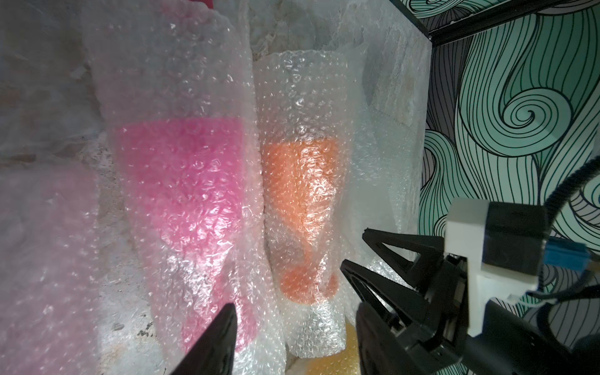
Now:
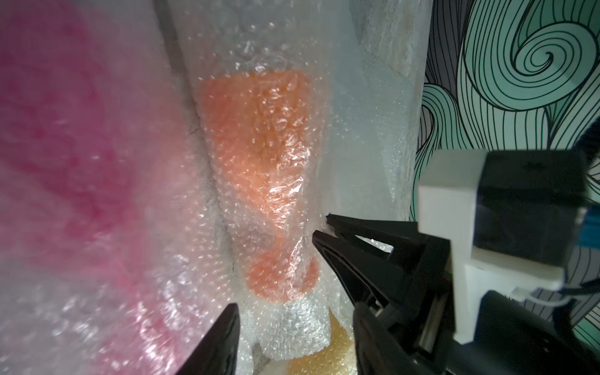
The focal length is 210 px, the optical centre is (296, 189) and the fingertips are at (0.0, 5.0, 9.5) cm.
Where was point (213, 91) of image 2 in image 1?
[277, 151]
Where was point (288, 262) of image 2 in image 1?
[316, 270]
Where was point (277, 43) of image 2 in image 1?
[319, 126]
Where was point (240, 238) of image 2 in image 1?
[277, 251]
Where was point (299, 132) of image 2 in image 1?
[330, 178]
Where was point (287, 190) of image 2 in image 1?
[319, 216]
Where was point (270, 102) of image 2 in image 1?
[313, 159]
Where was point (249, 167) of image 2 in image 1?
[294, 198]
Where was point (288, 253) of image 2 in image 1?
[317, 263]
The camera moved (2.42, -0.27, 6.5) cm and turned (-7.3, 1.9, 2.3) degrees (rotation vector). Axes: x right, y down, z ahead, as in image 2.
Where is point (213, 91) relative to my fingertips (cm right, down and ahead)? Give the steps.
In image 1: (277, 151)
Lens distortion: small
With the camera's turn undone = (277, 151) rotated by (7.3, -1.9, -2.3) degrees = (267, 123)
Parallax in x = 267 - 213 = 54 px
Pixels from centre = 267 - 296 = -29 px
Depth = (focal length * move right - pixels from centre * move ahead) / parallax = (210 * 2.42 - (-29) * 6.5) / 54 = (508.2 - (-188.5)) / 54 = 696.7 / 54 = 12.9 cm
Right of the camera ≈ -5.1 cm
Down from the camera ≈ -5.7 cm
From the fingertips = (right, down, depth) - fingertips = (-5.1, -5.7, 12.9) - (0.0, 5.0, 9.5) = (-5.1, -10.7, 3.4) cm
Would the fingertips close on that exact spot? no
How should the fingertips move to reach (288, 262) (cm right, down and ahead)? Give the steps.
In image 1: (316, 270)
Lens distortion: small
With the camera's turn undone = (316, 270) rotated by (7.3, -1.9, -2.3) degrees = (311, 240)
Parallax in x = 311 - 288 = 23 px
Pixels from centre = 311 - 296 = 15 px
Depth = (focal length * move right - pixels from centre * move ahead) / parallax = (210 * 2.42 - 15 * 6.5) / 23 = (508.2 - 97.5) / 23 = 410.7 / 23 = 17.9 cm
Right of the camera ≈ -0.7 cm
Down from the camera ≈ 5.7 cm
From the fingertips = (right, down, depth) - fingertips = (-0.7, 5.7, 17.9) - (0.0, 5.0, 9.5) = (-0.7, 0.7, 8.4) cm
Would the fingertips close on that exact spot? no
